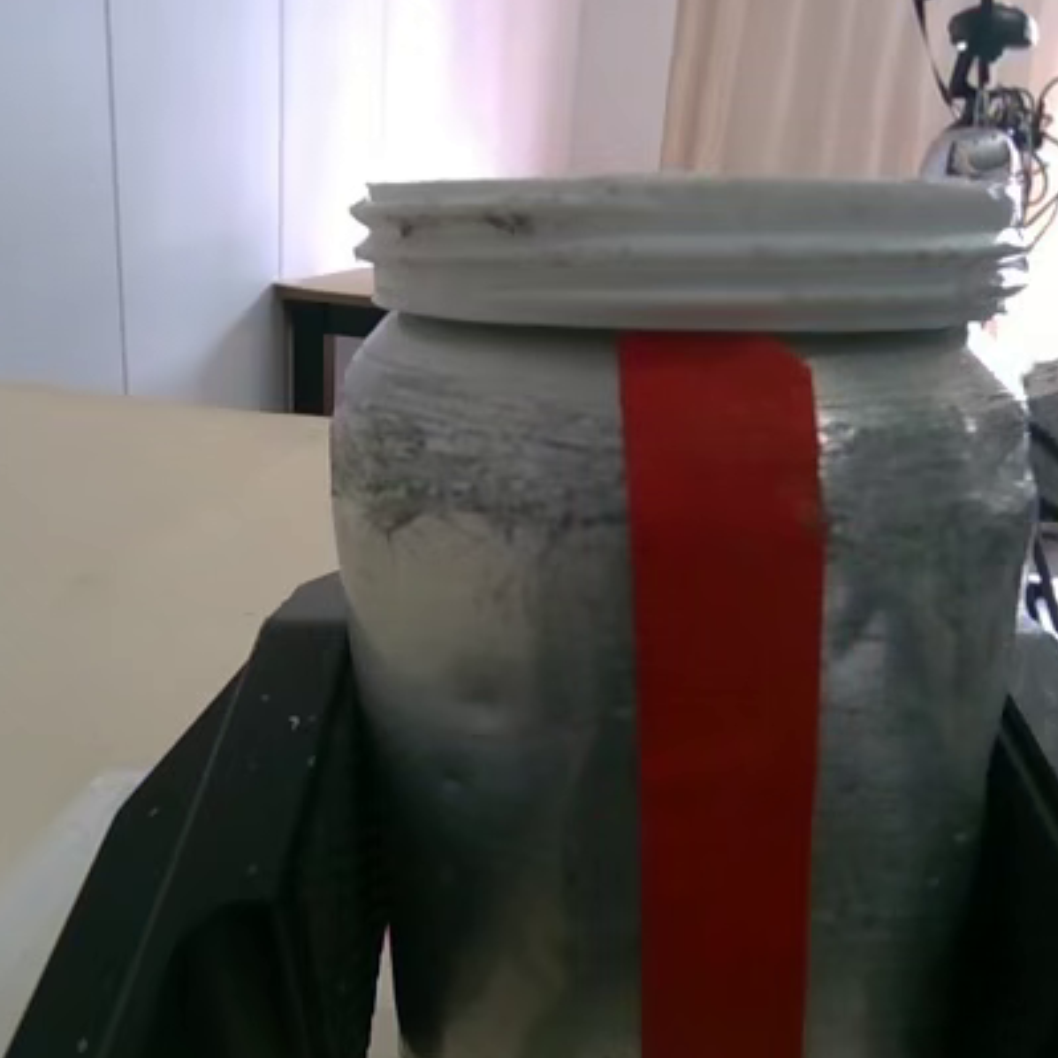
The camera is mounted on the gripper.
Estimate the physical length of the lid located at (672, 250) from the picture.
approximately 4.0 cm
Checking: how far is the lid located at (672, 250) from my camera right now?
approximately 5.7 cm
